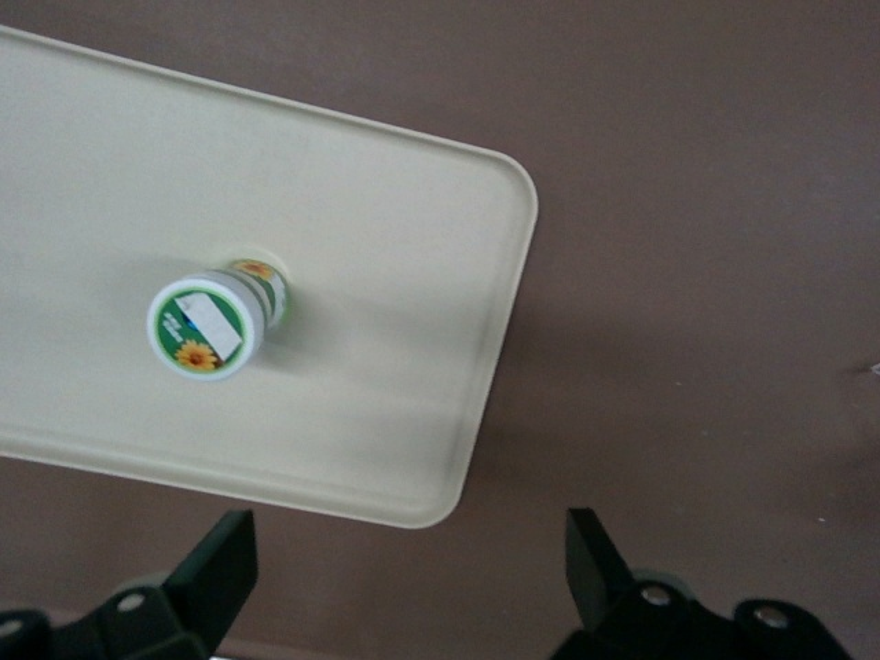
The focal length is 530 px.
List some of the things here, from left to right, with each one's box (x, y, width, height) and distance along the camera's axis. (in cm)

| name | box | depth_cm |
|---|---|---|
| white tray | [0, 29, 536, 499] | 34.4 |
| white plastic jar | [147, 260, 140, 121] | 26.4 |

